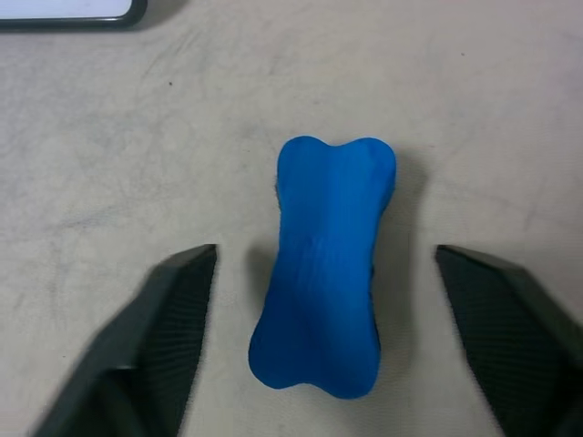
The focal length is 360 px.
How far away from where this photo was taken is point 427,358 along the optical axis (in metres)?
0.10

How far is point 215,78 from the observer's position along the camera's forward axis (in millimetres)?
133

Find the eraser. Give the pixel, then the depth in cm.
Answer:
(326, 228), 10.1 cm

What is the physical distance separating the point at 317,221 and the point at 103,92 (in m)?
0.10

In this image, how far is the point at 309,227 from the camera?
0.335 ft

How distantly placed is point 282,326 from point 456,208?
0.07 meters

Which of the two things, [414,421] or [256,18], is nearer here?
[414,421]

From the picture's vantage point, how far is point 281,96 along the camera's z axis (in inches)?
5.05

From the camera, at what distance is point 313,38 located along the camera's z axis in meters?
0.13

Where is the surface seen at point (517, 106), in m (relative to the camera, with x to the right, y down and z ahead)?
(0.075, -0.037, 0.116)

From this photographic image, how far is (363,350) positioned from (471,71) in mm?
98

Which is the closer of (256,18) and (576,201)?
(576,201)

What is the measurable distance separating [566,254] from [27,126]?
0.19 m

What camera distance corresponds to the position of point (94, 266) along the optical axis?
4.86 inches

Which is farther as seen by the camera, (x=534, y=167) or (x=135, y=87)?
(x=135, y=87)

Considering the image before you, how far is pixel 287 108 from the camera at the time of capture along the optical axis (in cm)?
12.7

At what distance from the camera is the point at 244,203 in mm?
122

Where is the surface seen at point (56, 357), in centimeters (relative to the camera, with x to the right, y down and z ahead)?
(-7.7, 4.7, 11.9)
